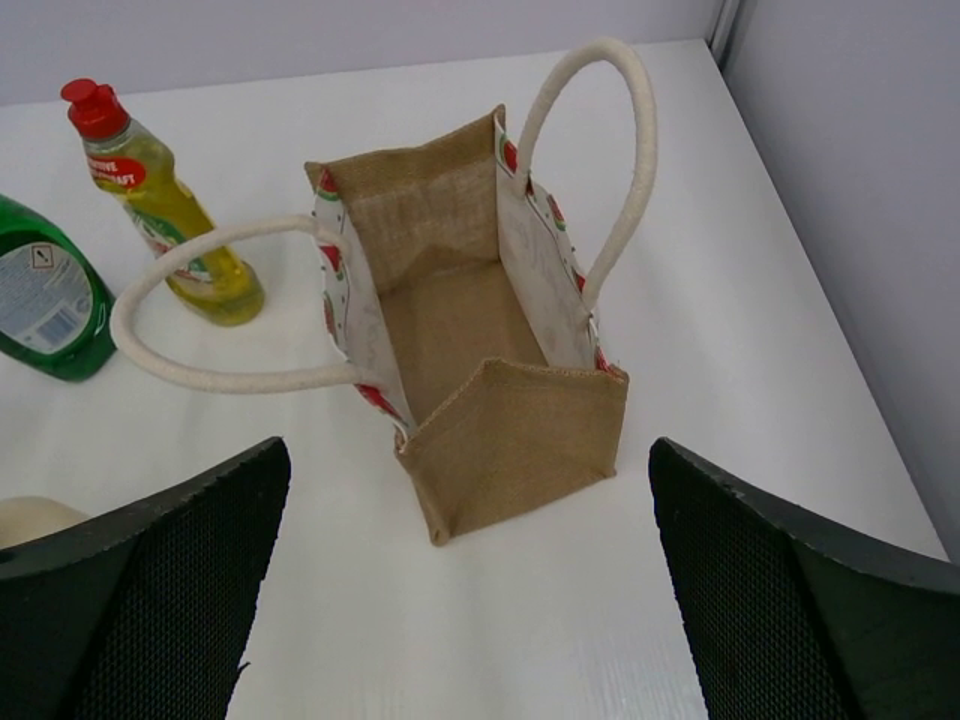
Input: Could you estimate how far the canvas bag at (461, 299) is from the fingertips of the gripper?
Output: About 35.6 centimetres.
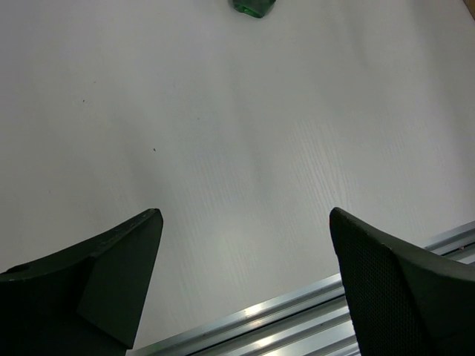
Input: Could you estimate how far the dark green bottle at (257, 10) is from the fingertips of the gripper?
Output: About 25.7 centimetres.
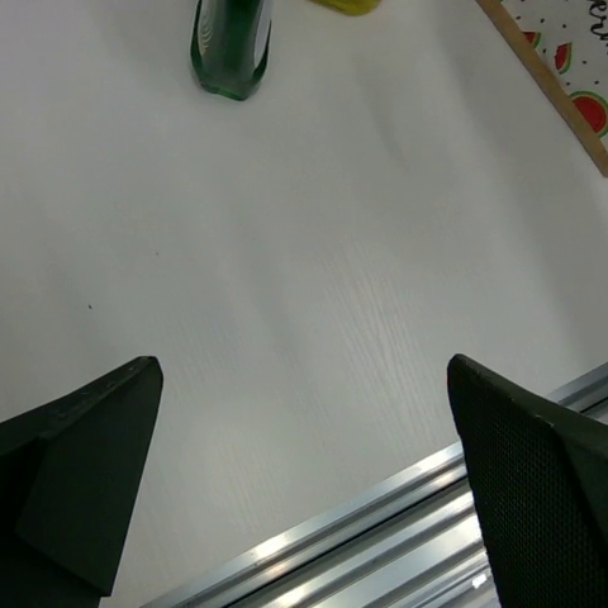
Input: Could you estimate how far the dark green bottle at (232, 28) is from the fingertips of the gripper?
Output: About 22.9 centimetres.
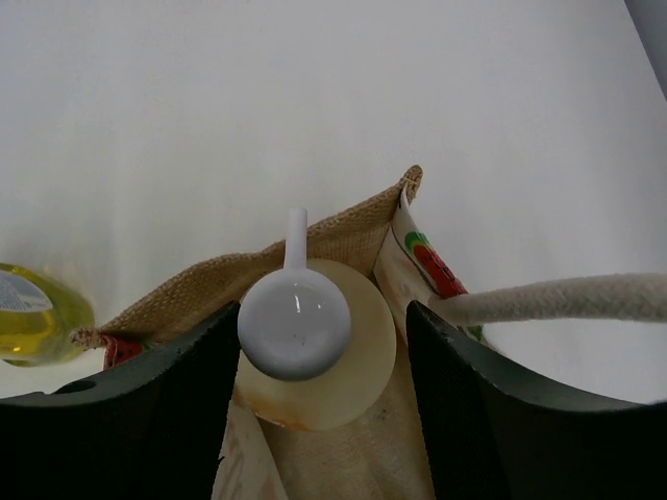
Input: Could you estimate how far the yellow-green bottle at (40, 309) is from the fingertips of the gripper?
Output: About 20.0 centimetres.
